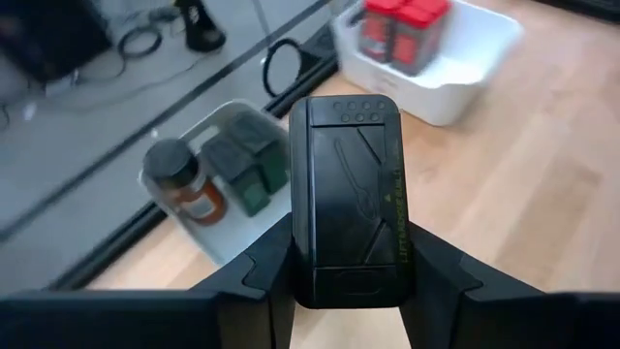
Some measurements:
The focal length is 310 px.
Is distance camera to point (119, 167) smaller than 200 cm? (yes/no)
Yes.

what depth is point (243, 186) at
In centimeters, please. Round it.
30 cm.

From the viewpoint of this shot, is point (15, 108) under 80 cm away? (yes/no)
No.

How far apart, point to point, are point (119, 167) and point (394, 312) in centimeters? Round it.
160 cm.

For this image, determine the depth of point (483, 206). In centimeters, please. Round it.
34 cm.

